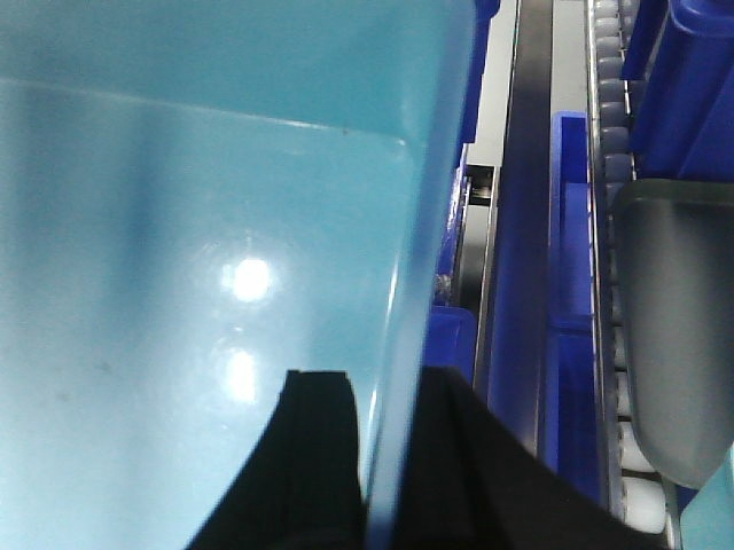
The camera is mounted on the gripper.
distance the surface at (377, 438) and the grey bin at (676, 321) Approximately 37.5 cm
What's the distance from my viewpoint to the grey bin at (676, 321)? Approximately 39.6 cm
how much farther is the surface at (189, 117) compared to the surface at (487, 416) Approximately 11.9 cm
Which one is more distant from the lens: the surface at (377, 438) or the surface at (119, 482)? The surface at (119, 482)
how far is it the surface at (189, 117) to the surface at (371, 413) Approximately 12.5 cm
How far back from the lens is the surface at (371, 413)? Approximately 18.6 cm
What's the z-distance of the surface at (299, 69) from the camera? Approximately 18.6 cm
